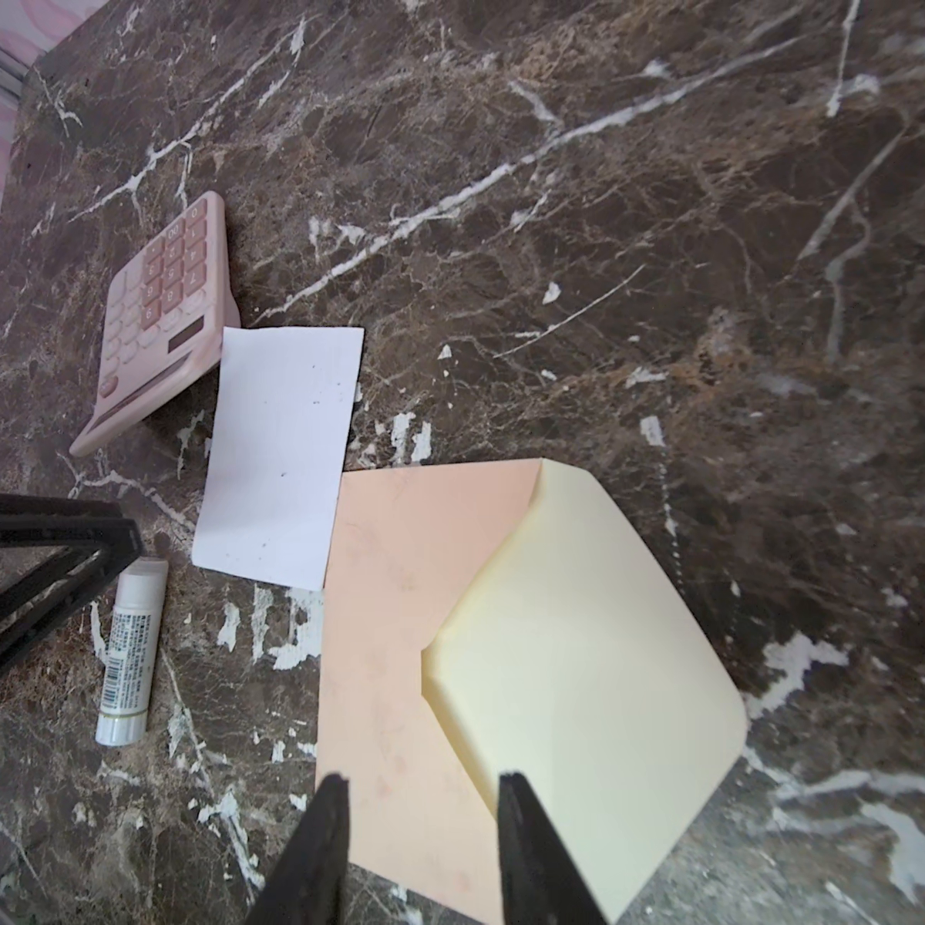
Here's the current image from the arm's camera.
From this vantage point, how far off is the peach envelope, in cm? A rough figure will do. Use a full sentence. -> The range from the camera to the peach envelope is 23 centimetres.
What lateral offset separates the pink calculator from the gripper's fingertips, in cm? A rough figure will do. Use a full sentence. -> Relative to the jaws, the side-to-side position of the pink calculator is 15 centimetres left.
The letter within 30 centimetres of the fingers' ends? (yes/no) -> yes
Along the gripper's forward direction, how far do the fingertips have left to the white glue stick, in cm? A rough figure will do. Use a full sentence. -> Along the gripper's pointing direction, the white glue stick lies ahead of the fingertips by 16 centimetres.
fingertips to the pink calculator, forward component along the gripper's axis only, in cm? A rough figure will do. Use a full sentence. -> The axial distance from the jaws to the pink calculator is 26 centimetres.
The white glue stick - right of the hand or not? (yes/no) -> no
